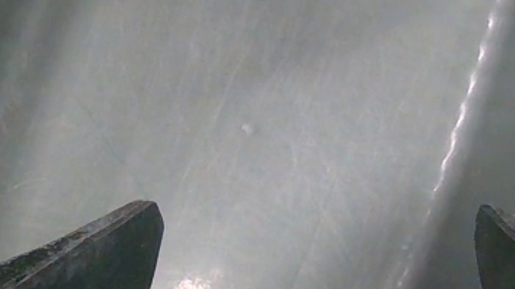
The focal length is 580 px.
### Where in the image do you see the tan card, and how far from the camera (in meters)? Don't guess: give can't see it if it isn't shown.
can't see it

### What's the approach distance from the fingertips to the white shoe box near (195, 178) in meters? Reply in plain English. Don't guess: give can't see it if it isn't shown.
can't see it

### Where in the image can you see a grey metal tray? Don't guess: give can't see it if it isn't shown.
(283, 41)

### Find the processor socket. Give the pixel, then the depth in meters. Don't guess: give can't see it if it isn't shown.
can't see it

